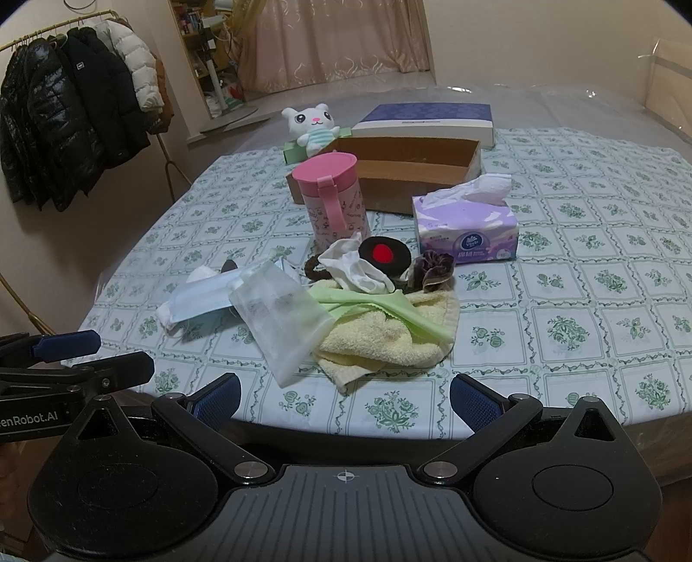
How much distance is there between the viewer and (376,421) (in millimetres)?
302

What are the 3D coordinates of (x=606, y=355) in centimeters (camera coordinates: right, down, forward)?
(29.3, 6.4, 27.2)

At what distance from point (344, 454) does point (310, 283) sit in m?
0.243

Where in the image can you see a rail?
(60, 25)

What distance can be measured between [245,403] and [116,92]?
126.1cm

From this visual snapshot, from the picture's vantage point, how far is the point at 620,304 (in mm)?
305

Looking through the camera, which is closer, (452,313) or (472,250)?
(452,313)

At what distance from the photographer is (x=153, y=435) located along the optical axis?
76 mm

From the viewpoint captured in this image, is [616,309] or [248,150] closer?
[616,309]

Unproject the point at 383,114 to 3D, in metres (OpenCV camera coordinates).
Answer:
(0.108, -0.521, 0.805)

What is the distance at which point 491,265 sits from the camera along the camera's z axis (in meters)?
0.404

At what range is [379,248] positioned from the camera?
0.423 meters

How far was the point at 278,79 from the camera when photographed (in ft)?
6.524

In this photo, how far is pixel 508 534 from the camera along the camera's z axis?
3.7 cm

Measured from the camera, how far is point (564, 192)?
48.7 cm

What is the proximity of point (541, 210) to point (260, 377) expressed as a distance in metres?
0.509

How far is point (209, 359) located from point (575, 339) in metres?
0.455
